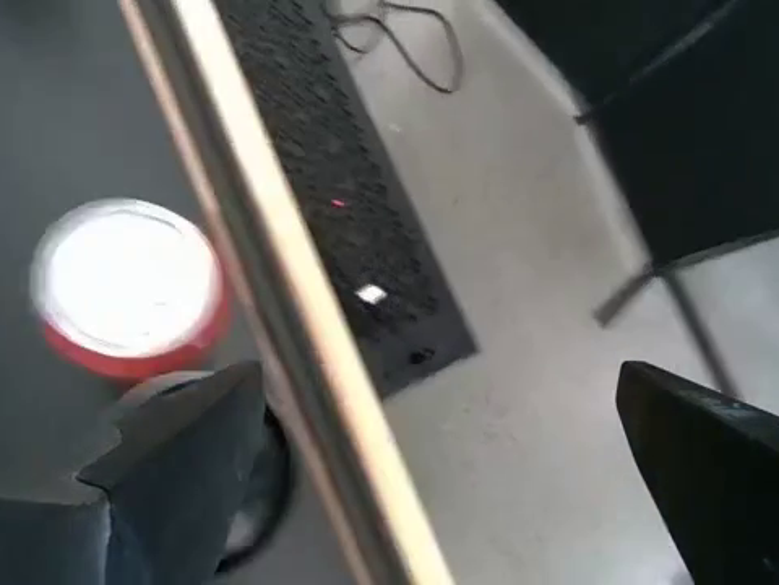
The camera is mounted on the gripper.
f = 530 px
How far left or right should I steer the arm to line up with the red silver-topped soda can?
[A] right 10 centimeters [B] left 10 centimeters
[B] left 10 centimeters
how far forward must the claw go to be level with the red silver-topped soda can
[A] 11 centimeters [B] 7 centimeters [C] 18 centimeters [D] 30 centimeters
[B] 7 centimeters
